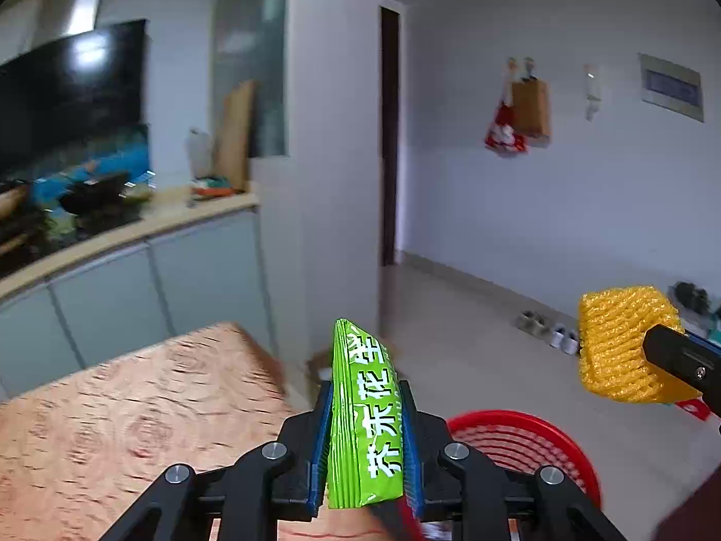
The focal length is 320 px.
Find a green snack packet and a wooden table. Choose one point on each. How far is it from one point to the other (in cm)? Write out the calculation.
Green snack packet: pixel (365, 414), depth ~ 9.0 cm
Wooden table: pixel (121, 436), depth ~ 26.2 cm
Gap across the image ~ 29.3 cm
Depth gap = 26.2 - 9.0 = 17.2 cm
Straight-line distance = sqrt(gap across the image**2 + depth gap**2) = sqrt(29.3**2 + 17.2**2) = 34.0 cm
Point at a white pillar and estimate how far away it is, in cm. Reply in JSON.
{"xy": [331, 178], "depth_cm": 83.7}
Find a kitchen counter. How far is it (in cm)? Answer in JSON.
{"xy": [104, 245], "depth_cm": 68.5}
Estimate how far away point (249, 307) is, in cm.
112.9
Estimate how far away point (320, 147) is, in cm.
77.3
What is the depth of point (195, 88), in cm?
102.8
